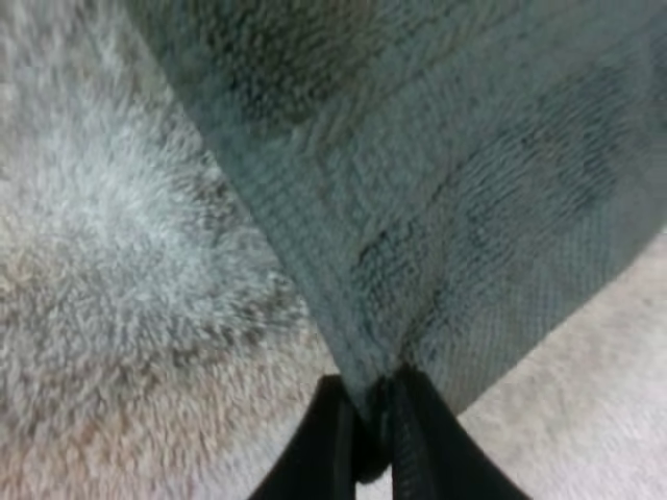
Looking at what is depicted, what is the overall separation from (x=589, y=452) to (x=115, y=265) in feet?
0.505

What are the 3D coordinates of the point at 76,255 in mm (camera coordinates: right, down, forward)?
(-62, -1, 145)

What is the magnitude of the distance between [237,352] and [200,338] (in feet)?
0.033

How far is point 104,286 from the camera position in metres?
0.148

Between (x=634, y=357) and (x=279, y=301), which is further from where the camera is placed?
(x=634, y=357)

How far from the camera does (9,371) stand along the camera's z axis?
14.4cm

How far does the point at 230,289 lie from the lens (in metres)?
0.159

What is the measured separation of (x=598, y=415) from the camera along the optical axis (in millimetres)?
203

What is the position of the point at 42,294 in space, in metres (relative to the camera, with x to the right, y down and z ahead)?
(-0.069, 0.007, 0.144)

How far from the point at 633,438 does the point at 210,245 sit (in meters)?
0.151

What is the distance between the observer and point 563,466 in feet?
0.658

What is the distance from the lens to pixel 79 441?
15.1 centimetres

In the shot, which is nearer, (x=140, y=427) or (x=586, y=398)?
(x=140, y=427)

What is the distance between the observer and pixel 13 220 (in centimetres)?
14.0

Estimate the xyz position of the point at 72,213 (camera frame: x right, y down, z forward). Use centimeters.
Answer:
(-6.2, -1.1, 14.4)

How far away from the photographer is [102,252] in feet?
0.484

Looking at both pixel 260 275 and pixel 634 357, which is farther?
pixel 634 357

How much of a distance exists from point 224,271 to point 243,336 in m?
0.018

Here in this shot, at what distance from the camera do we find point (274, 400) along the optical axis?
167 millimetres
